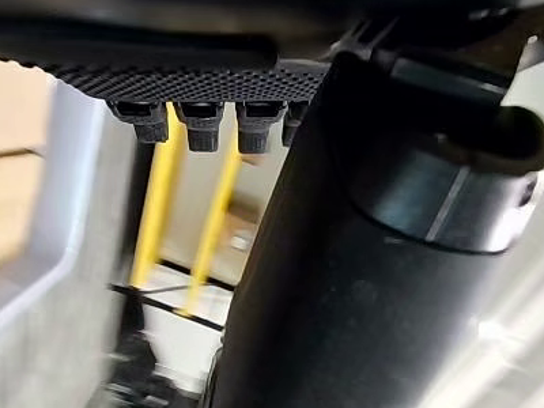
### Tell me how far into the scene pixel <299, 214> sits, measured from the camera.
6.3 cm

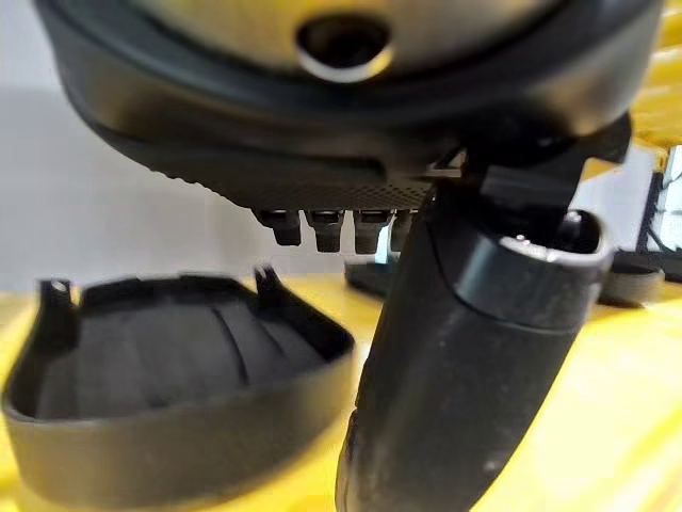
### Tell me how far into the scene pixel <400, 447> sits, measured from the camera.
7.0 cm

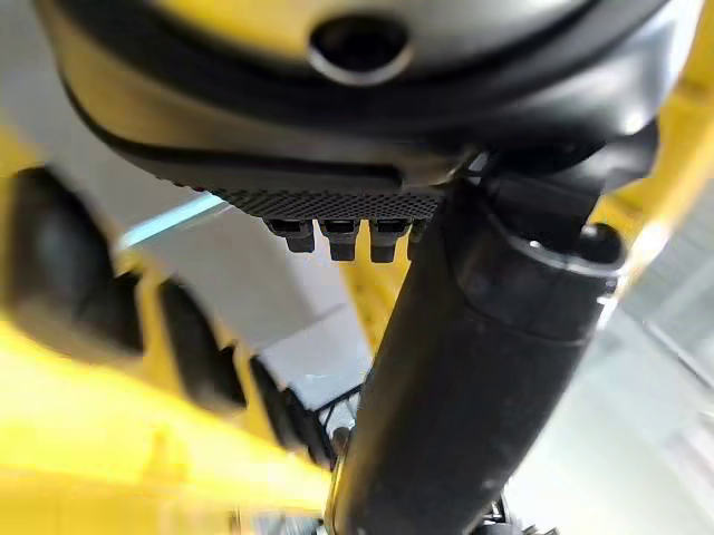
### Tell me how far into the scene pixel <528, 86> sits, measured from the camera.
4.3 cm

